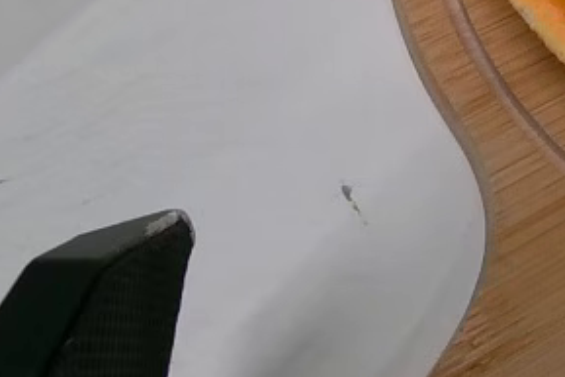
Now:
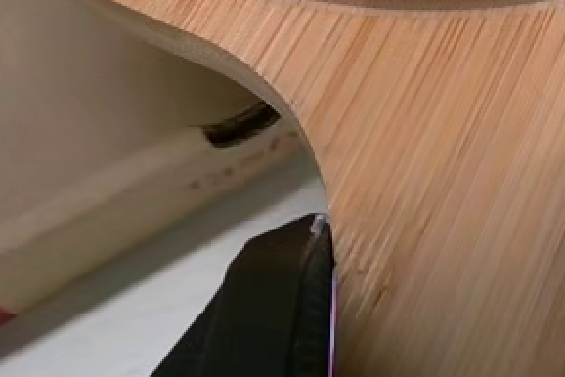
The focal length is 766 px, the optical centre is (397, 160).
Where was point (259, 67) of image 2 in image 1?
moved
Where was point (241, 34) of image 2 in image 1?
moved
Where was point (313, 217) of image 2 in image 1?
on the gripper
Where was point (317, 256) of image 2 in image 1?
on the gripper
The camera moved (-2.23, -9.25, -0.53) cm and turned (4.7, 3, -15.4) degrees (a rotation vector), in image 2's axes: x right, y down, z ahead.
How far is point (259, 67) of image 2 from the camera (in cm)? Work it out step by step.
Same point in image 1: it moved, so can't triangulate
Estimated depth ~ 10.5 cm
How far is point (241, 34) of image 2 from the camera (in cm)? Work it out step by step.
Same point in image 1: it moved, so can't triangulate
Estimated depth ~ 10.7 cm
